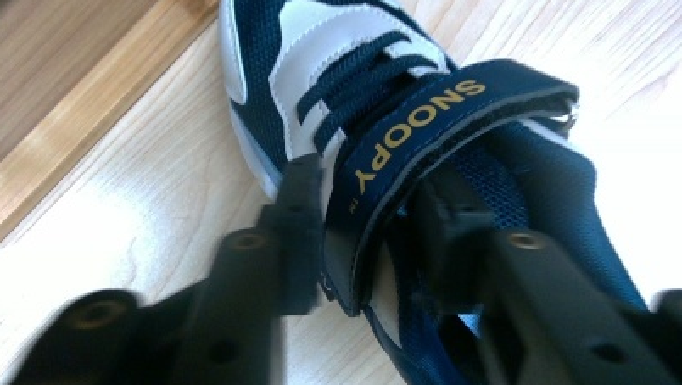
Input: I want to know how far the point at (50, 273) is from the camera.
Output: 0.177 meters
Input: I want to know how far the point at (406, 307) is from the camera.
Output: 0.087 meters
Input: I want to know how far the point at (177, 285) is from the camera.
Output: 0.178 meters
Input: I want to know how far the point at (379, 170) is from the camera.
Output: 0.089 meters
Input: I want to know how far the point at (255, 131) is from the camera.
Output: 0.148 meters
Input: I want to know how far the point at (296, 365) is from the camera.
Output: 0.177 meters
